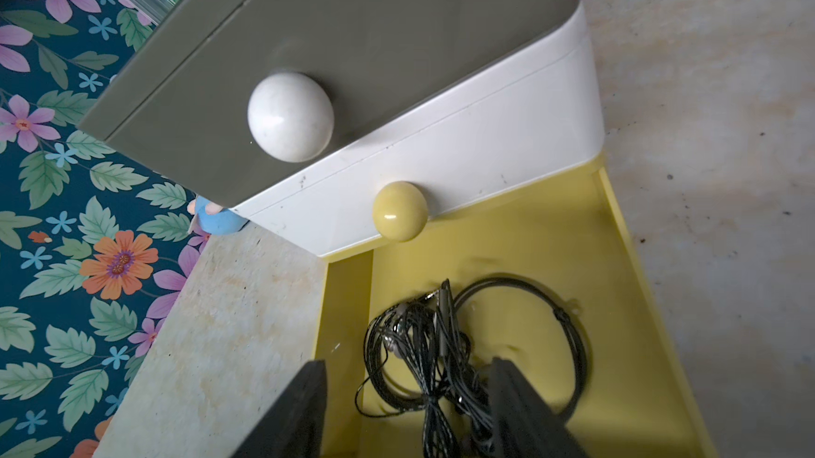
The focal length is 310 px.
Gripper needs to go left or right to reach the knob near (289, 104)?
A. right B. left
B
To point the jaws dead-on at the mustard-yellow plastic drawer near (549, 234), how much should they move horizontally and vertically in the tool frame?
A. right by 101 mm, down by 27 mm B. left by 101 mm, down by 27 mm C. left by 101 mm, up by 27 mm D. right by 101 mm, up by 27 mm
A
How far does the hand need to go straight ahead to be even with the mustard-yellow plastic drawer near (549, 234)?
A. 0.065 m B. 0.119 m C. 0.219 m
B
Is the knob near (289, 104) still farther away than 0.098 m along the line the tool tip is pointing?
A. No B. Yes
A
